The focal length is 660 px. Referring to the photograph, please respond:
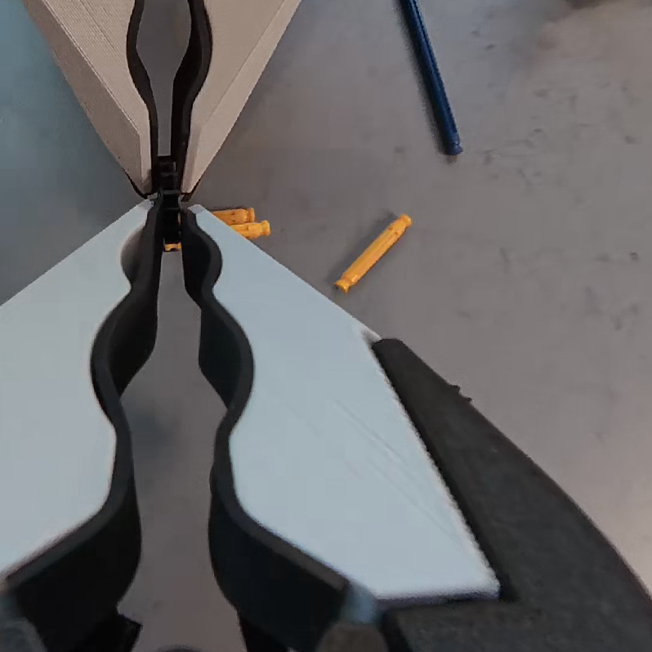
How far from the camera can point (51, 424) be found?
7.7 cm

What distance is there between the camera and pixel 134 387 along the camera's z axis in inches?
6.34

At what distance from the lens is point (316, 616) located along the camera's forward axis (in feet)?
0.234

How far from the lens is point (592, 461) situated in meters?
0.183

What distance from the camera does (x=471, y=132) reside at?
18.5cm

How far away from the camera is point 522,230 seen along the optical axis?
0.608 ft

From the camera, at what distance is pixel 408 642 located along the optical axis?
6.5 centimetres
